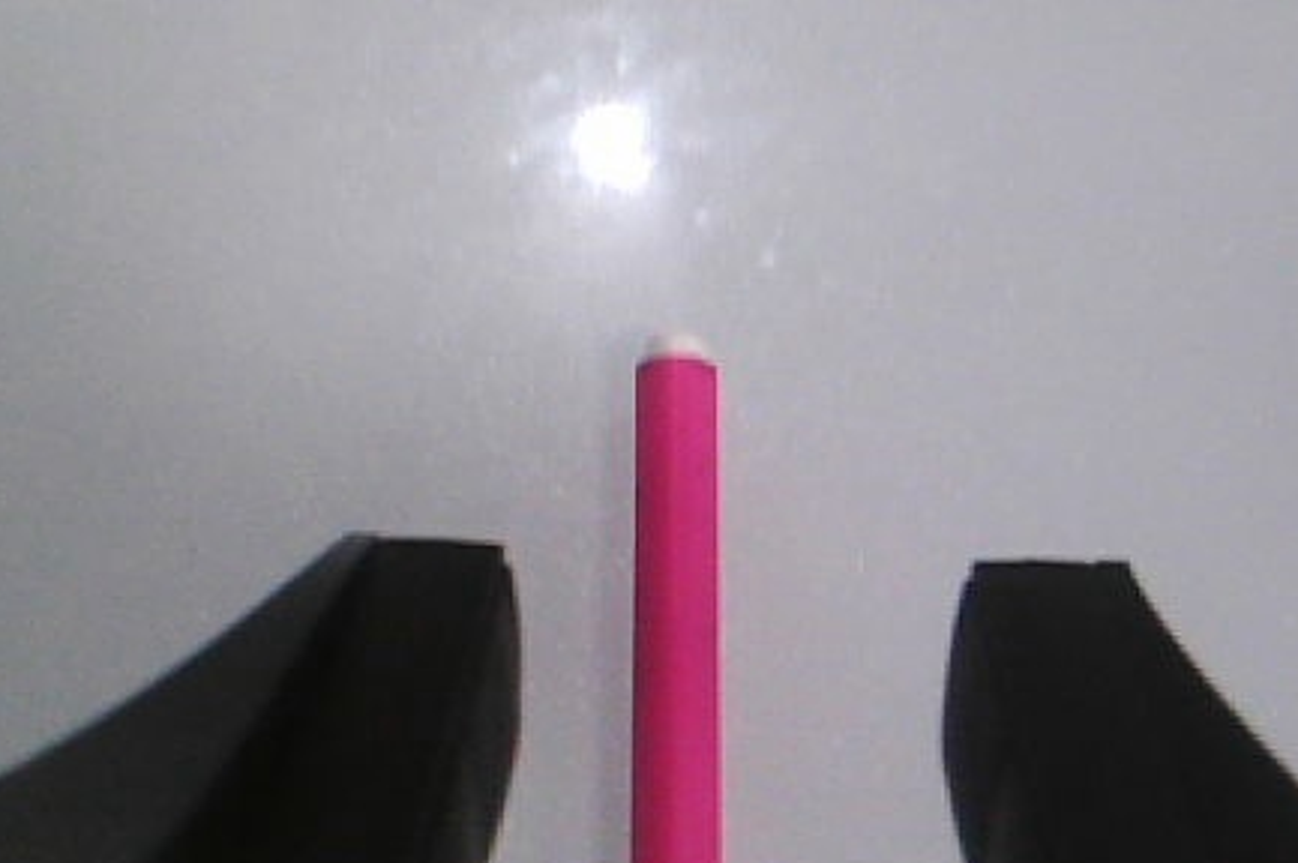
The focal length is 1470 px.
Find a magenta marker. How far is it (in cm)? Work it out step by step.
Pixel: (678, 717)
Opposite edges: (634, 672), (717, 672)
Apparent span = 717 - 634 = 83 px
Real span ≈ 1.5 cm
Distance = focal length * real span / apparent span = 1470 * 1.5 / 83 = 26.6 cm
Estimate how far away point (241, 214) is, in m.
0.301
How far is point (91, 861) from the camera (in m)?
0.071
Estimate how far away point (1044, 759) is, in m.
0.090
